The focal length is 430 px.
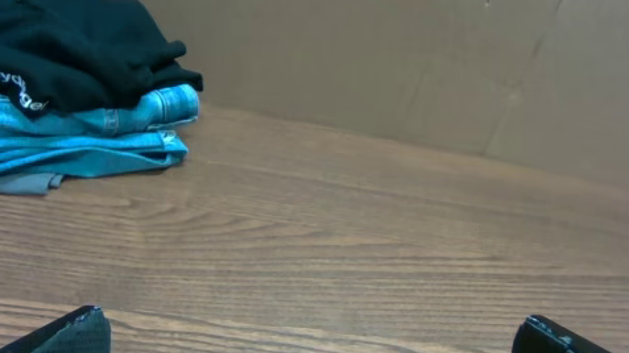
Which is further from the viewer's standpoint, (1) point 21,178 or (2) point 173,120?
(2) point 173,120

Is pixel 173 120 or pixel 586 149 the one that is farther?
pixel 586 149

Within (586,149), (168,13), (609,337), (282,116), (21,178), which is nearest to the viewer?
(21,178)

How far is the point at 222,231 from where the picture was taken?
37.1cm

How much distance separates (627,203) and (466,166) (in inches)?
10.49

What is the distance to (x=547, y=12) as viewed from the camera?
56.3cm

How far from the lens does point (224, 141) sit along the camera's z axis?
0.509 meters

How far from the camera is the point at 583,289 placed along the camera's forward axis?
43.0 cm

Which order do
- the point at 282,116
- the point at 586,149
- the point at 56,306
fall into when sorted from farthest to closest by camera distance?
the point at 586,149, the point at 282,116, the point at 56,306

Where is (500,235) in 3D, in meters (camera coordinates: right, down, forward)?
(0.210, 0.066, 0.481)

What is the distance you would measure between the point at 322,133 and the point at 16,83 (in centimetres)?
36.0

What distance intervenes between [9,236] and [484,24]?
57.0 centimetres

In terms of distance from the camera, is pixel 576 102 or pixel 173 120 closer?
pixel 173 120

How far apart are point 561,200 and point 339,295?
1.387ft

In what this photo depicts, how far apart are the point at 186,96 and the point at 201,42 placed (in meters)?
0.157

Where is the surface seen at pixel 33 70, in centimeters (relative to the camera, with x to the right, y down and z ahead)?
(-21.9, -8.3, 33.2)

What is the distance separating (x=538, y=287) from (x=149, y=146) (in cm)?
39.9

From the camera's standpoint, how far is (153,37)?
43.5cm

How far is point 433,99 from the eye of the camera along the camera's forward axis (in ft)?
2.016

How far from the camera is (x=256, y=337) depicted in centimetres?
28.8

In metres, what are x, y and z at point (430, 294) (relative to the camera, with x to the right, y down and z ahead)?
(0.100, 0.102, 0.368)

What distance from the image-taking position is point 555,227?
530 mm

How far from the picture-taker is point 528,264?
1.452 ft
